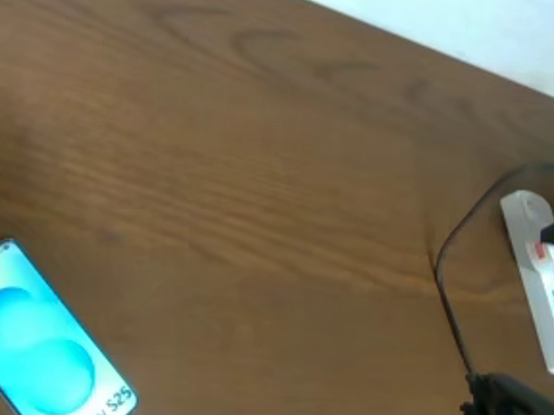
> What depth would a depth sensor at the camera report for point 122,70?
539 millimeters
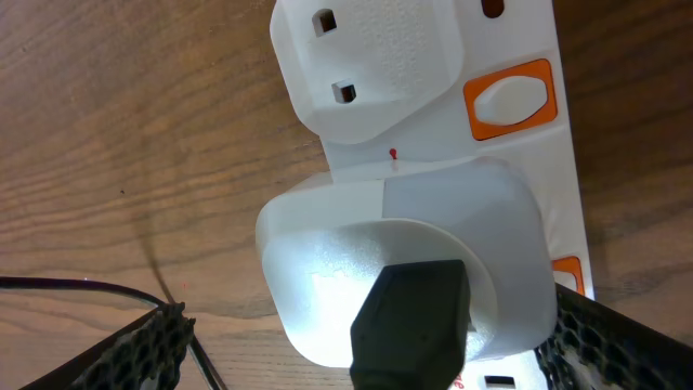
> What depth would a depth sensor at the camera report for point 221,23?
132 millimeters
